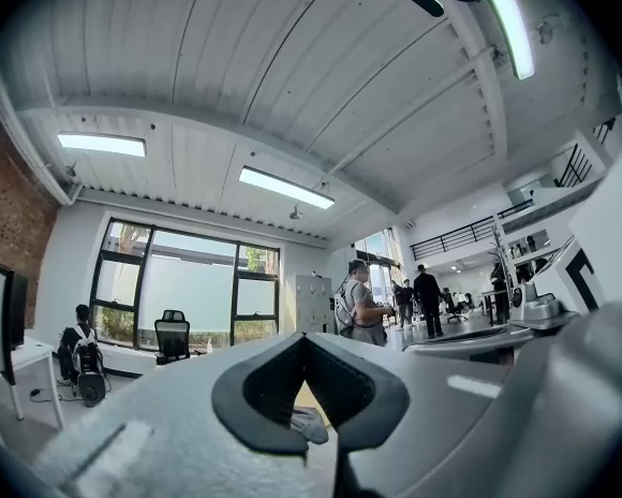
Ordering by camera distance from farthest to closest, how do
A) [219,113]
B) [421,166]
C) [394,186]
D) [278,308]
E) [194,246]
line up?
1. [278,308]
2. [194,246]
3. [394,186]
4. [421,166]
5. [219,113]

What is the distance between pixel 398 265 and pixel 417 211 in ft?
9.255

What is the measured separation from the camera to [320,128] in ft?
4.597

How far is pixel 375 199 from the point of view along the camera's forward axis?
7.367 ft

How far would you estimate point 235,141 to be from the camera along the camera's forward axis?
4.004 feet

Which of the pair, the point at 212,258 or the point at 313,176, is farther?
the point at 212,258

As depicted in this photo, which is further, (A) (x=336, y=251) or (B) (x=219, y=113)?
(A) (x=336, y=251)

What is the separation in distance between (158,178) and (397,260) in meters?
5.919

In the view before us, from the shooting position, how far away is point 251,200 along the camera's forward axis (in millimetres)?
2405

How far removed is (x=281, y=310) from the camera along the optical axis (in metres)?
3.046

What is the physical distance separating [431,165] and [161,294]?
14.869ft

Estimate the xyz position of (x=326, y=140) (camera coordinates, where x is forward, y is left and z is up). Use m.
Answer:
(1.532, -0.175, 1.149)

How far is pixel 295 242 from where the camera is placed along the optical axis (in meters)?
3.500

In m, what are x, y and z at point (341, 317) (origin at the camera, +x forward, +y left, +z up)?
(1.486, -0.302, -0.659)

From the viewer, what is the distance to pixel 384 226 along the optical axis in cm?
286.0

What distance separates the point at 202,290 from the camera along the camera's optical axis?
8.104 feet

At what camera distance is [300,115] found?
1.258 meters

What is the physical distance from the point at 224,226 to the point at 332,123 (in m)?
2.388

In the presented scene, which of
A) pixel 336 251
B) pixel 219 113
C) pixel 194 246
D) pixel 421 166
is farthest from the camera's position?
pixel 336 251

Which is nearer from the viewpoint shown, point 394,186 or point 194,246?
point 394,186

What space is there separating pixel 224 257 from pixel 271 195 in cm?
155.4

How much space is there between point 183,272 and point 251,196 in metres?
1.804

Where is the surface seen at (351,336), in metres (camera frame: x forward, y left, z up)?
(1.418, -0.394, -0.836)
